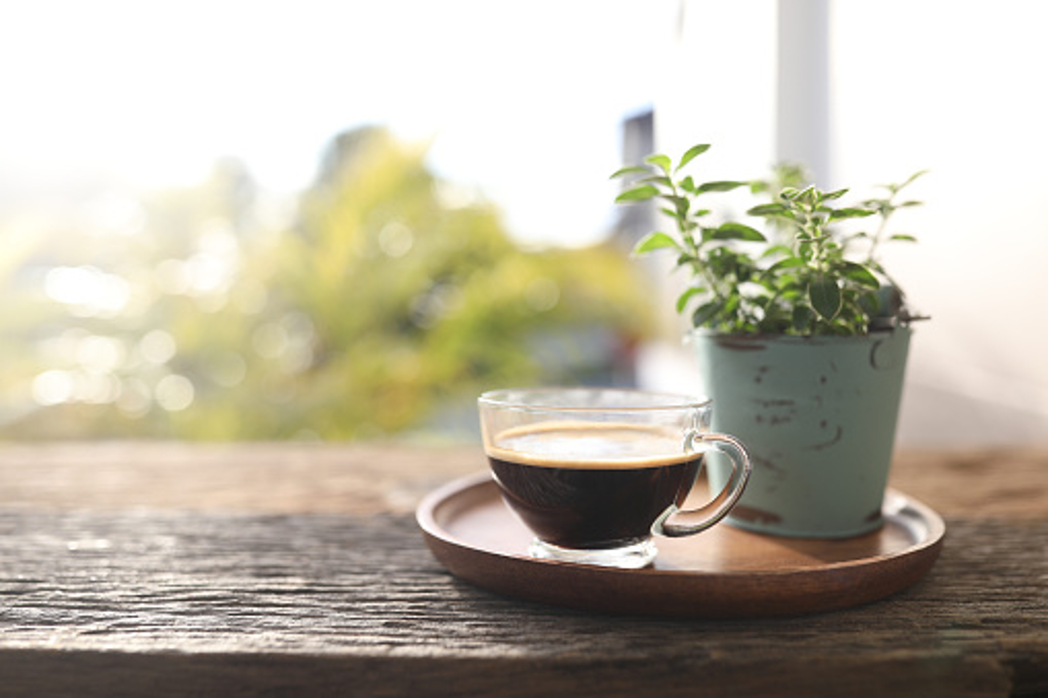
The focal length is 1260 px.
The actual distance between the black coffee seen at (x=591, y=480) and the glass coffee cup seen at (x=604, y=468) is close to 7 mm.
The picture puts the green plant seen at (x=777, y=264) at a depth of 558 mm.
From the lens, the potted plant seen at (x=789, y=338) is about 564 mm away.
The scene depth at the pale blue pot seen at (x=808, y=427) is 565 mm.
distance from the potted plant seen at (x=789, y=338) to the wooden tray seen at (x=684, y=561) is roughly 112 mm
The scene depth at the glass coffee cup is 505 mm.
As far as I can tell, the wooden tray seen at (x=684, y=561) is 530 mm from the camera.
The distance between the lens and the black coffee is 506 mm.
